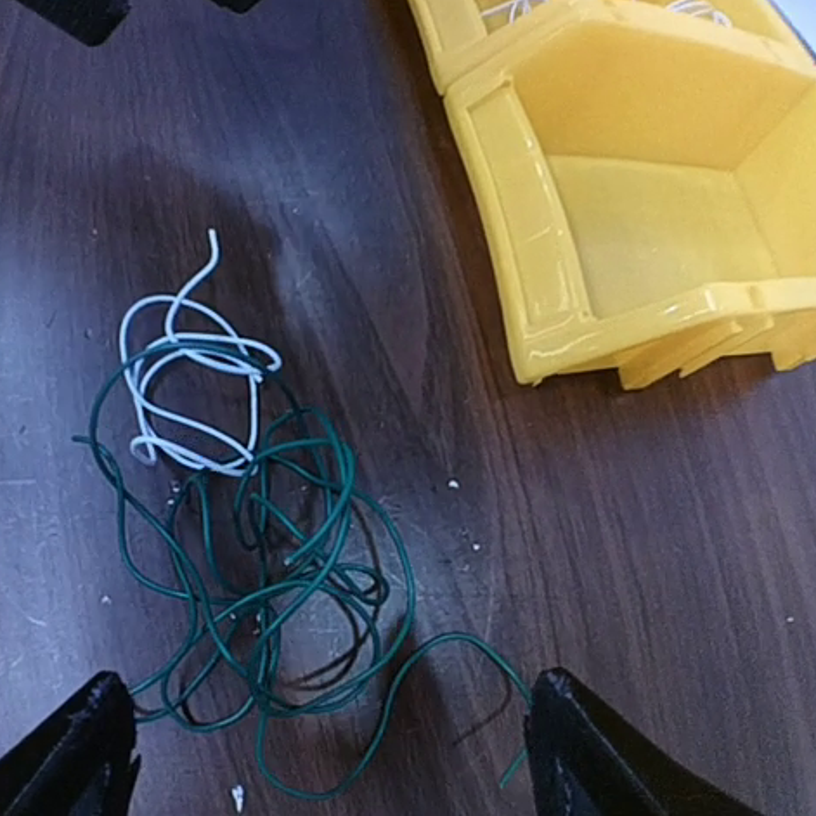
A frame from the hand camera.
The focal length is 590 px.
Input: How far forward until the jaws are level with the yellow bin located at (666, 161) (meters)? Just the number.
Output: 0.197
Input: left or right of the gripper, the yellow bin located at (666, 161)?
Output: right
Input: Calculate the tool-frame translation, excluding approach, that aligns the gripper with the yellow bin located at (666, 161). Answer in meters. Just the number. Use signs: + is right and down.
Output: (0.162, -0.097)
